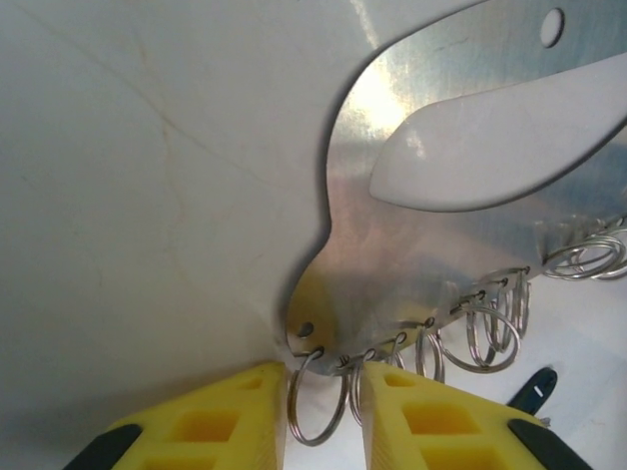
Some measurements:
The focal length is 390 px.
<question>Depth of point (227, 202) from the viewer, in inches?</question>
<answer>I'd say 2.7in.</answer>
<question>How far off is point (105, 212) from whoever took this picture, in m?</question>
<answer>Roughly 0.061m from the viewpoint.</answer>
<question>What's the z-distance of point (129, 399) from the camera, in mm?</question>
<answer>That's 78mm.</answer>
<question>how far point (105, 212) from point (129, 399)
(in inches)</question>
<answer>It's about 1.6in.</answer>
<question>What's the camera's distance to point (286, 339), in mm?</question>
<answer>The depth is 90mm.</answer>
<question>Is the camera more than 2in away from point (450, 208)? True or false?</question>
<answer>true</answer>
